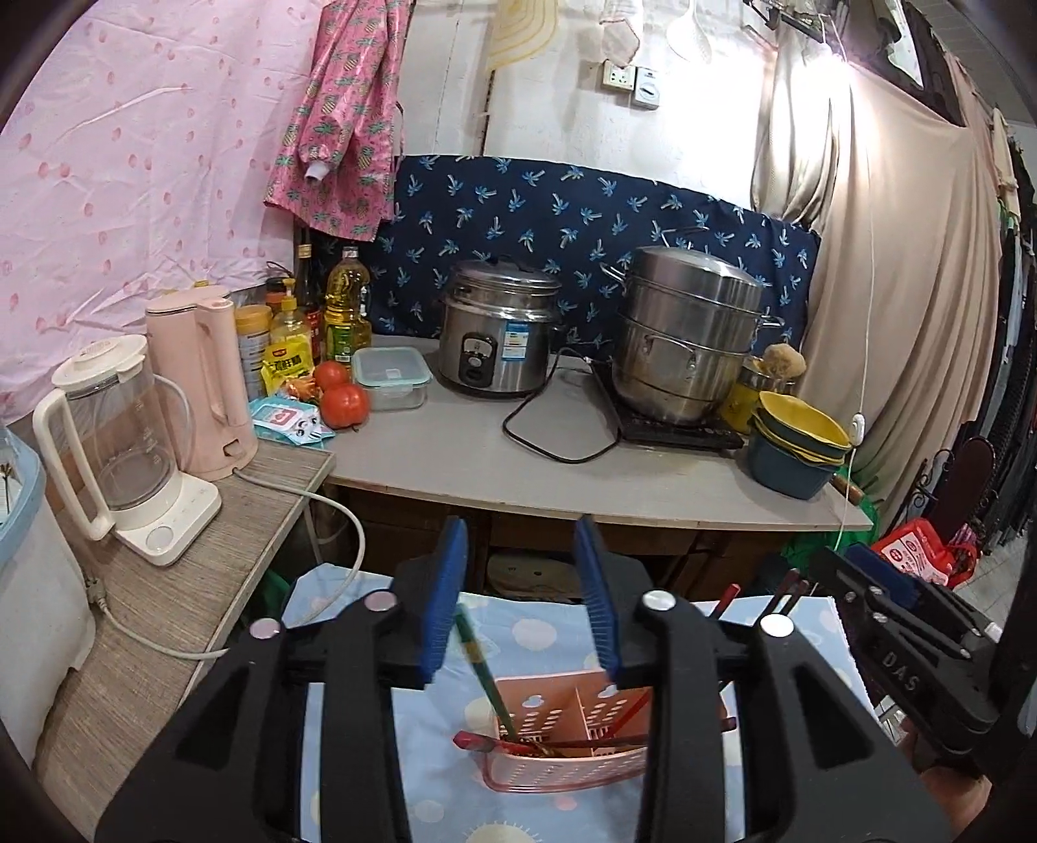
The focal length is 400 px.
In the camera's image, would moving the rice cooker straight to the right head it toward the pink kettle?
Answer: no
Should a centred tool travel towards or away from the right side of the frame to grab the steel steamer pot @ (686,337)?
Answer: towards
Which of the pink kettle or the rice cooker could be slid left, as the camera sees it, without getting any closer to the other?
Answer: the pink kettle
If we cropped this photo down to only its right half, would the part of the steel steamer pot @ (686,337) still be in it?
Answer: yes
